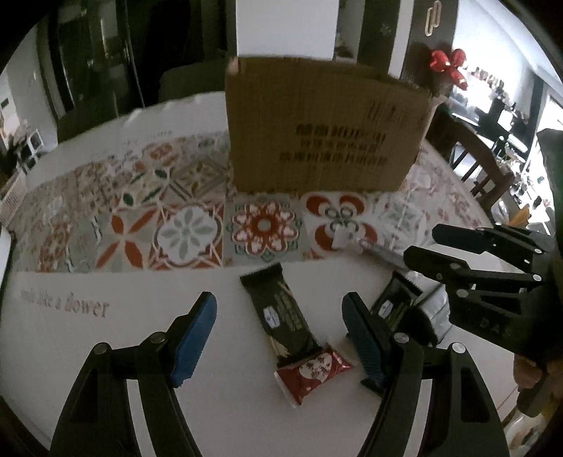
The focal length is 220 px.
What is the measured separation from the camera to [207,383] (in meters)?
0.144

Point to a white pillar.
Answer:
(283, 26)

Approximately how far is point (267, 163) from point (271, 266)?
11.2cm

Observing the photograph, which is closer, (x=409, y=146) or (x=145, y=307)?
(x=145, y=307)

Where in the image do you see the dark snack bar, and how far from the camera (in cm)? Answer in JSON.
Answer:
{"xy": [281, 314], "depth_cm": 17.3}

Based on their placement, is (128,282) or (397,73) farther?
(397,73)

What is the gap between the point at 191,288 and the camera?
19.3cm

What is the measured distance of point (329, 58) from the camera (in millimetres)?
984

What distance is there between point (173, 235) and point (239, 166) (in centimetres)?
10.8

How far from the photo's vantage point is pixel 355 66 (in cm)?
23.5

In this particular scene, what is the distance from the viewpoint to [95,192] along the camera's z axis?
27.6 cm

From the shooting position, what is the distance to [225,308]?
0.603 feet

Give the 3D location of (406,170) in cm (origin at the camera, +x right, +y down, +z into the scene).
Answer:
(17.0, -9.2, 24.1)

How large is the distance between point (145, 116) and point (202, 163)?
1.267 feet

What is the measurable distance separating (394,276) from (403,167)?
14.6 centimetres

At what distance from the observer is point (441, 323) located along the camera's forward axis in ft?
0.511

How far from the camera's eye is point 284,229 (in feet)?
0.776

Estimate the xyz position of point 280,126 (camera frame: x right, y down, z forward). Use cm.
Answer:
(0.2, -10.9, 19.0)

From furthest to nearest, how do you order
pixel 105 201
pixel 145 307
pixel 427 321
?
pixel 105 201
pixel 145 307
pixel 427 321

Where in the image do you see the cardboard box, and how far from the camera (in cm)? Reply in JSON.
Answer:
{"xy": [324, 127], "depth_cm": 19.2}
